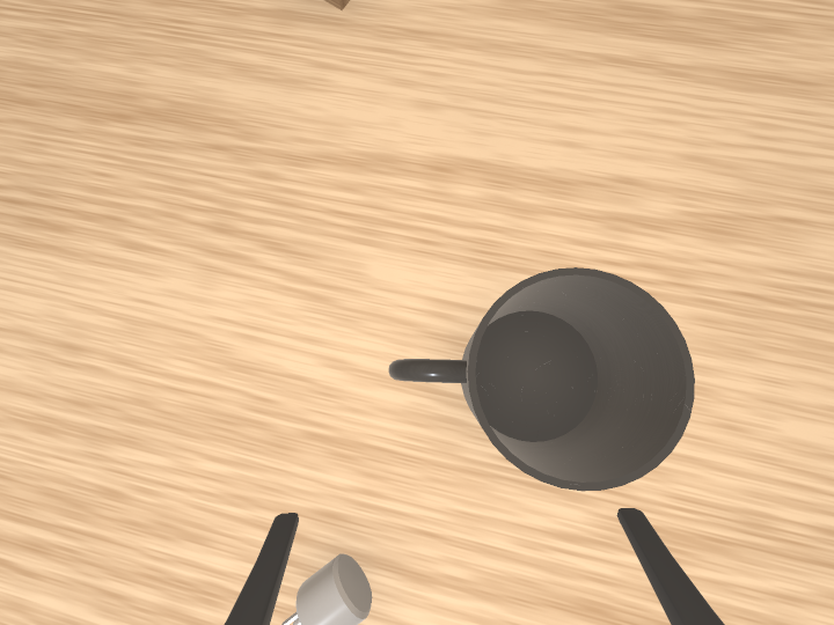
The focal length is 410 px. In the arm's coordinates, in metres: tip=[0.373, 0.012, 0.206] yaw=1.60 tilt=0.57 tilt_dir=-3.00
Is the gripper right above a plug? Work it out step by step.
Plug: pixel (334, 595)
Where the gripper would land: (452, 437)
Error right in the image: about -0.062 m
Error up in the image: about -0.072 m
Image right, in the arm's axes = (cos(yaw), sin(yaw)) = (cos(1.60), sin(1.60)) = (-0.029, 1.000)
Image up, in the arm's axes = (-sin(yaw), cos(yaw)) = (-1.000, -0.029)
Move = error right * image right + error up * image up = -0.062 * (-0.029, 1.000) + (-0.072) * (-1.000, -0.029) = (0.074, -0.060) m
New position = tip + move = (0.373, 0.012) + (0.074, -0.060) = (0.447, -0.048) m
Distance to move = sqrt(0.074^2 + (-0.060)^2) = 0.095 m
Lined up (within 0.02 m)? 0.095 >= 0.02, so no
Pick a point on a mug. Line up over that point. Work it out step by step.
Mug: pixel (573, 379)
Where the gripper would land: (452, 437)
Error right in the image: about 0.073 m
Error up in the image: about 0.033 m
Image right, in the arm's axes = (cos(yaw), sin(yaw)) = (cos(1.60), sin(1.60)) = (-0.029, 1.000)
Image up, in the arm's axes = (-sin(yaw), cos(yaw)) = (-1.000, -0.029)
Move = error right * image right + error up * image up = 0.073 * (-0.029, 1.000) + 0.033 * (-1.000, -0.029) = (-0.035, 0.072) m
New position = tip + move = (0.373, 0.012) + (-0.035, 0.072) = (0.338, 0.084) m
Distance to move = sqrt((-0.035)^2 + 0.072^2) = 0.080 m
Lined up before moving (within 0.02 m)? 0.080 >= 0.02, so no
